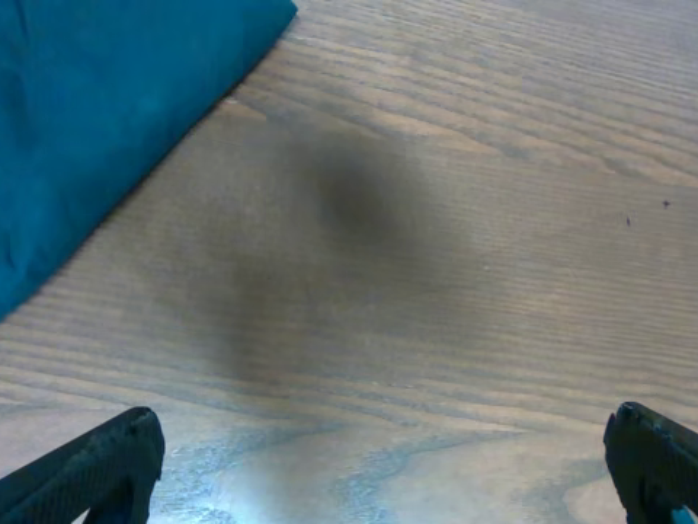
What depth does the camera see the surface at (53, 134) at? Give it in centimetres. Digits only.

25.0

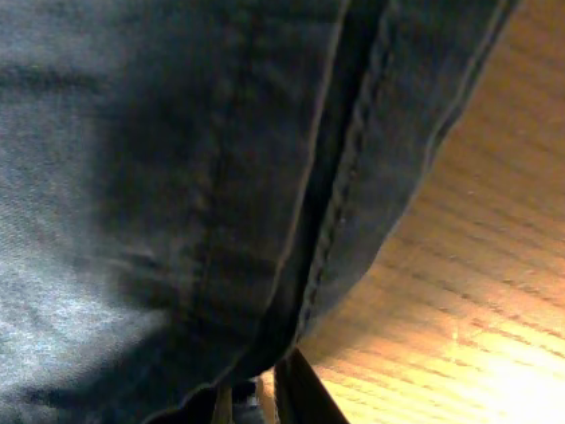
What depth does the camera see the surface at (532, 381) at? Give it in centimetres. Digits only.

10.0

